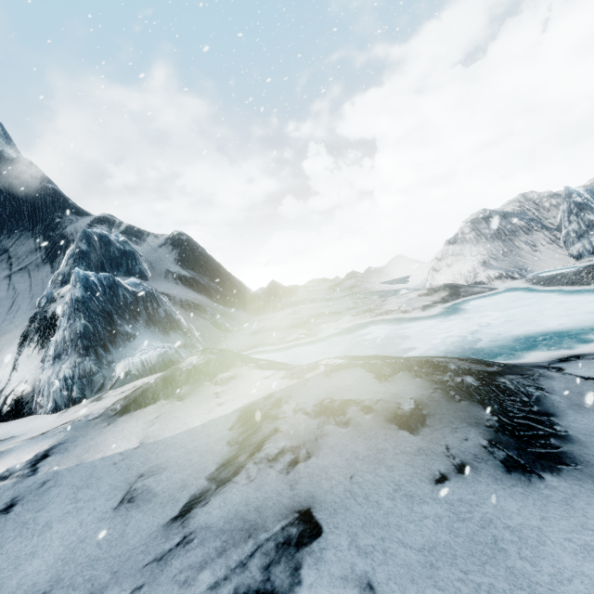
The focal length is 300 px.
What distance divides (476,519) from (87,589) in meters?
3.78

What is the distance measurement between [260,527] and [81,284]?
16.4 metres

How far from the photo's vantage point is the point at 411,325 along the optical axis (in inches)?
520

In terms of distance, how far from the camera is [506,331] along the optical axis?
9.61 metres

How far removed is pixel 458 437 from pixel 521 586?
1.66m

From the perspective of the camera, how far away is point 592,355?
5.85m

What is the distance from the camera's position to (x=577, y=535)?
2.40m

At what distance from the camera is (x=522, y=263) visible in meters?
20.2

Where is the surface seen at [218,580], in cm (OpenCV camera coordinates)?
(-67, 244, 255)

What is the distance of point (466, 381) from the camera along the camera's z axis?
183 inches

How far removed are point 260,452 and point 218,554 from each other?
1.47 metres

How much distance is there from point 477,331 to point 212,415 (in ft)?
29.9

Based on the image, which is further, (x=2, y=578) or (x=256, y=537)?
(x=2, y=578)

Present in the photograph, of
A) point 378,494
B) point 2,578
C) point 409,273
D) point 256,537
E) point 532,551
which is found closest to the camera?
point 532,551

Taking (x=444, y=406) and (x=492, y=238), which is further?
(x=492, y=238)

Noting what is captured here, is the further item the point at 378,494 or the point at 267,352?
the point at 267,352

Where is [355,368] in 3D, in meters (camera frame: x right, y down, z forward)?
(1.18, 1.47, 6.06)

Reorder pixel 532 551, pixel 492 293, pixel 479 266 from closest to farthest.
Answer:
pixel 532 551, pixel 492 293, pixel 479 266

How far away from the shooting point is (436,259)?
23.6m

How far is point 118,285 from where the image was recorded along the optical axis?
16.6m

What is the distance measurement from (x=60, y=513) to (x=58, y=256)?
28704mm

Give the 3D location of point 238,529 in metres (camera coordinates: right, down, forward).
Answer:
(-0.60, 2.37, 3.03)

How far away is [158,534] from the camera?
11.1ft
